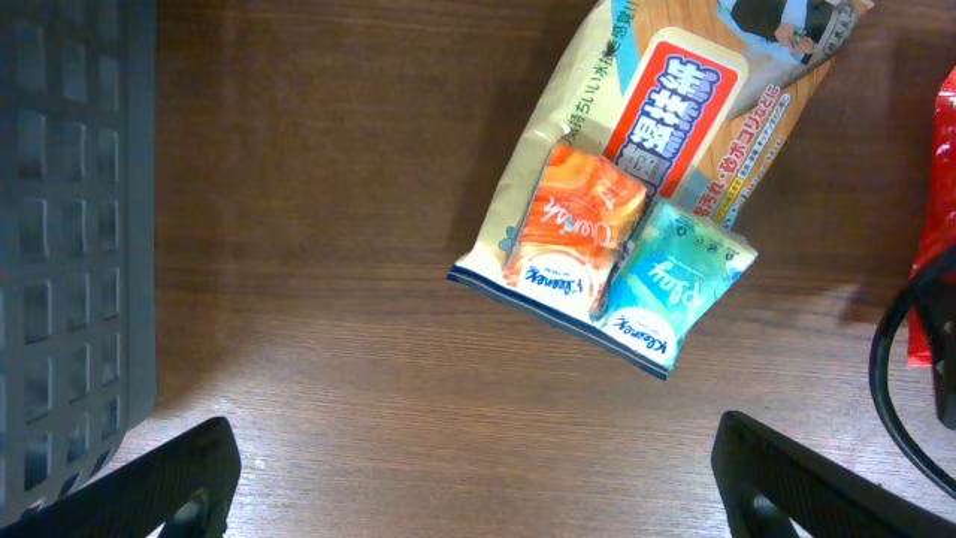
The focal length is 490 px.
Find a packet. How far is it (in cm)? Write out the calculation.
Location: (689, 75)
Edge pixels: (550, 79), (752, 191)
Size in the image = √((752 − 550)² + (191 − 79)²) = 231 px
True size ≈ 11.9 cm
Distance = focal length × true size ÷ size in the image = 490 × 11.9 ÷ 231 = 25.2 cm
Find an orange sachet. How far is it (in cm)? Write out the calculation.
Location: (586, 208)
Edge pixels: (544, 301), (606, 160)
Size in the image = √((606 − 544)² + (301 − 160)²) = 154 px
True size ≈ 7.7 cm
Distance = focal length × true size ÷ size in the image = 490 × 7.7 ÷ 154 = 24.5 cm
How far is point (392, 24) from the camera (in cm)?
28.4
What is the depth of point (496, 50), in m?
0.281
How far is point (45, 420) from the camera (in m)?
0.221
